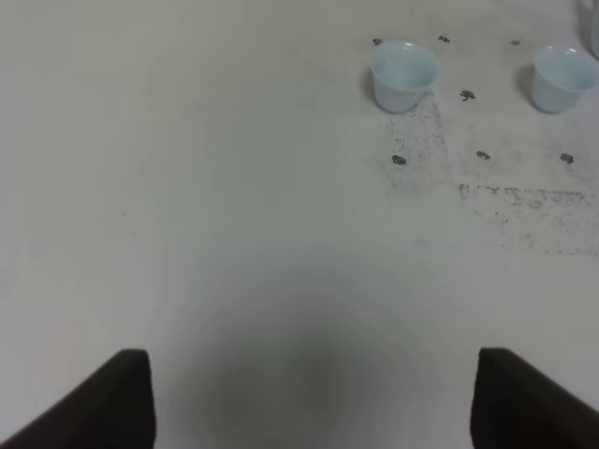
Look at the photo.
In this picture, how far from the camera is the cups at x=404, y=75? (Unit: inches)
The cups at x=404, y=75 sits about 19.0 in away.
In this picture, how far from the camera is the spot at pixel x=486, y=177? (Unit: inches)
The spot at pixel x=486, y=177 sits about 17.6 in away.
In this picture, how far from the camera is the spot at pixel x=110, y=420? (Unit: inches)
The spot at pixel x=110, y=420 sits about 3.5 in away.
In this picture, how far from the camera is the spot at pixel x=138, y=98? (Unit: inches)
The spot at pixel x=138, y=98 sits about 18.4 in away.
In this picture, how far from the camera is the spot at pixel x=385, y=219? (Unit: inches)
The spot at pixel x=385, y=219 sits about 16.4 in away.
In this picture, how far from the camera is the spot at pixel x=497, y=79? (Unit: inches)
The spot at pixel x=497, y=79 sits about 20.3 in away.
